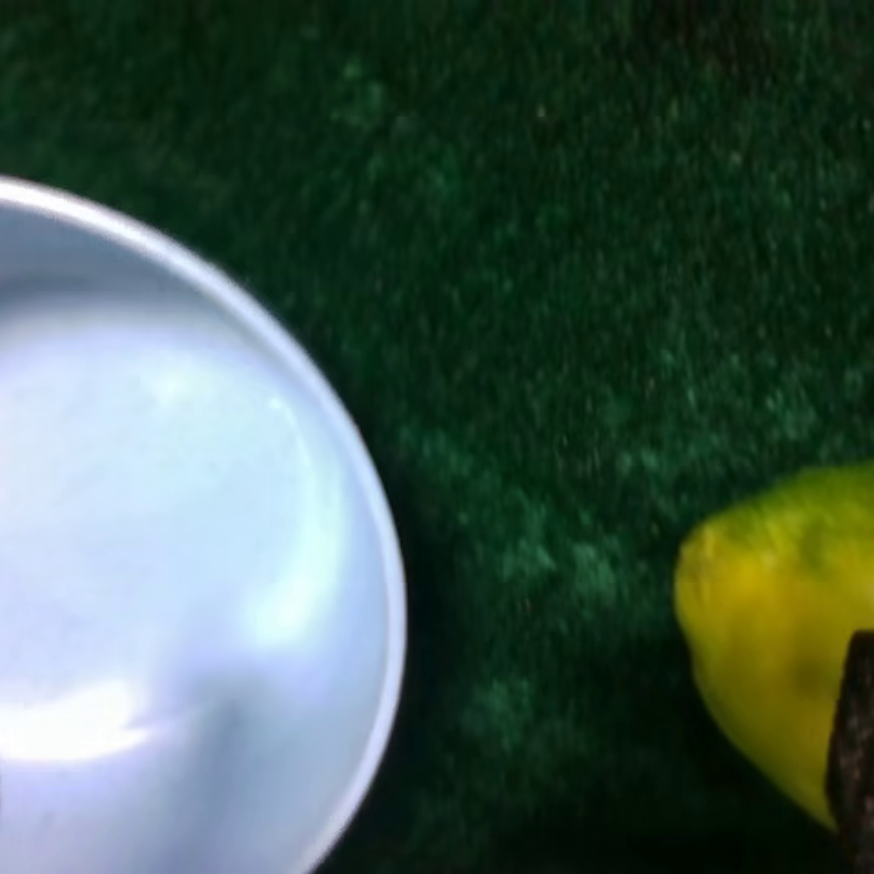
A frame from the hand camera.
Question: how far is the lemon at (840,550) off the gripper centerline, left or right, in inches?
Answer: right: 2.4 inches

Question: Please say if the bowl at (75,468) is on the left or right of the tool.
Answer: left

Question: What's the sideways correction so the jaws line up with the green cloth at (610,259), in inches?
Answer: right: 1.4 inches

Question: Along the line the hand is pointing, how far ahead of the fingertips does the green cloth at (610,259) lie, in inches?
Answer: roughly 3.2 inches

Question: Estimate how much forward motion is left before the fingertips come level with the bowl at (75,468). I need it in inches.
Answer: roughly 2.9 inches

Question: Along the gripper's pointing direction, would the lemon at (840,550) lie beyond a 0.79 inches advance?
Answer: yep

